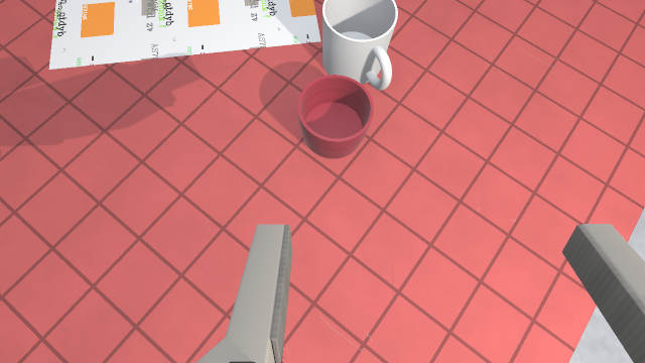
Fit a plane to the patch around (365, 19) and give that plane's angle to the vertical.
Roughly 1 degree.
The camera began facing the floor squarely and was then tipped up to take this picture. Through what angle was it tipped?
Roughly 19 degrees.
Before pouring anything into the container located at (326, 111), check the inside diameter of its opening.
Roughly 6 cm.
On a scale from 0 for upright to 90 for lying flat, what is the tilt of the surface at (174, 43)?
Roughly 90 degrees.
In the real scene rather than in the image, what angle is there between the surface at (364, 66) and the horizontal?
Roughly 89 degrees.
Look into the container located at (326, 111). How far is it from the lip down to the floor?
Roughly 4 cm.
